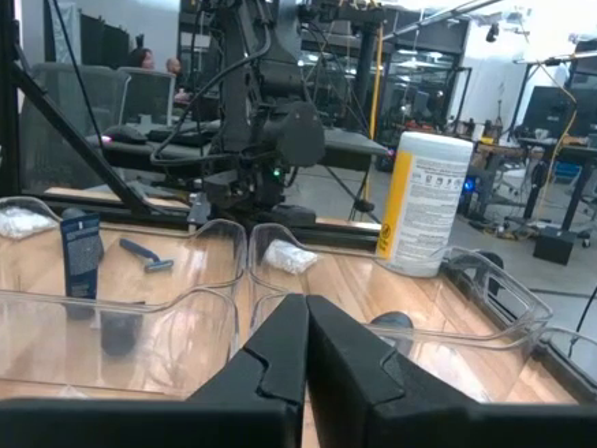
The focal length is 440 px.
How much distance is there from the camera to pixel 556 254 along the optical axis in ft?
14.671

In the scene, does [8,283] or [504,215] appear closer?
[8,283]

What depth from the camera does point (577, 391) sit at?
1.462 feet

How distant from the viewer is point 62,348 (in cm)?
32.5

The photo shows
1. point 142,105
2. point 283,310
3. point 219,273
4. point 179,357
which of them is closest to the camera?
point 283,310

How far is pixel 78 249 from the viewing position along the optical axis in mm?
421

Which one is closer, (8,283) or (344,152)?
(8,283)

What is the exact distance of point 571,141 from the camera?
4885mm

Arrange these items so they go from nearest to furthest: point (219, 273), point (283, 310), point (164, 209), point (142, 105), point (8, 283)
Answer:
point (283, 310) < point (8, 283) < point (219, 273) < point (164, 209) < point (142, 105)

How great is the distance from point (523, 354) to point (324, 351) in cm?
36.9

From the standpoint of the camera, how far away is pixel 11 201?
63.1 cm

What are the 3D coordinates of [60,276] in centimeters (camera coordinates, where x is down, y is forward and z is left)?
(6.5, 52.3, 29.3)

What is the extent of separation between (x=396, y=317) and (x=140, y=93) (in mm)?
1836

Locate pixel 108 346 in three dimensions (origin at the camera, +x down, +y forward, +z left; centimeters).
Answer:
(9.4, 32.7, 14.6)

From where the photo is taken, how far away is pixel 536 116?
192.35 inches

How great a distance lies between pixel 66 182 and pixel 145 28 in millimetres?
3981

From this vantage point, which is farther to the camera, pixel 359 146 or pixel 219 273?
pixel 359 146

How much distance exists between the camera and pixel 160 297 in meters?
0.514

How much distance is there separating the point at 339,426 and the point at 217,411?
0.045 meters

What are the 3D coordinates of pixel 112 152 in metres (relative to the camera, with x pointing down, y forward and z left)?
(-0.185, 1.115, 0.479)

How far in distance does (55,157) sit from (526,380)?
2.771 ft

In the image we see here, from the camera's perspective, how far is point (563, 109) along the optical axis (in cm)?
484.4

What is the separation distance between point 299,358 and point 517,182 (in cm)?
559.6
